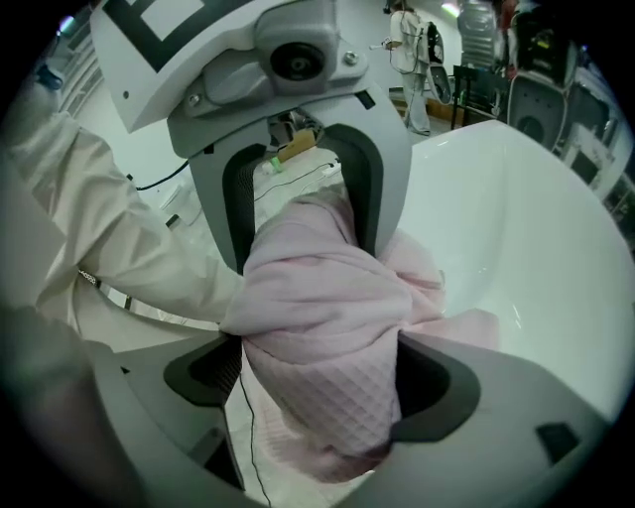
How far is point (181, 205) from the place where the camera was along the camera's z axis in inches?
55.90

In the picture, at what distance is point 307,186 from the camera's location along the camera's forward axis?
1.17 meters

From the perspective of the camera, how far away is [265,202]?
124.3 centimetres

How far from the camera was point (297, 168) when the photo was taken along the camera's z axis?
53.65 inches

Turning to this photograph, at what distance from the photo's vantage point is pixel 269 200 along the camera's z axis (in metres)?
1.24

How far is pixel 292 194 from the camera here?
1.18 m
